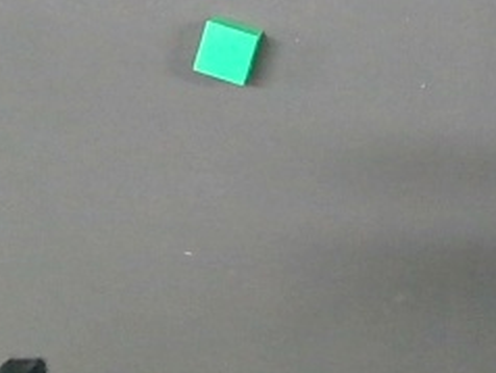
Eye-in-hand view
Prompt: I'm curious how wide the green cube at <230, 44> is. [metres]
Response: Probably around 0.04 m.

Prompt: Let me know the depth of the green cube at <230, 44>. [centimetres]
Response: Maybe 56 cm.

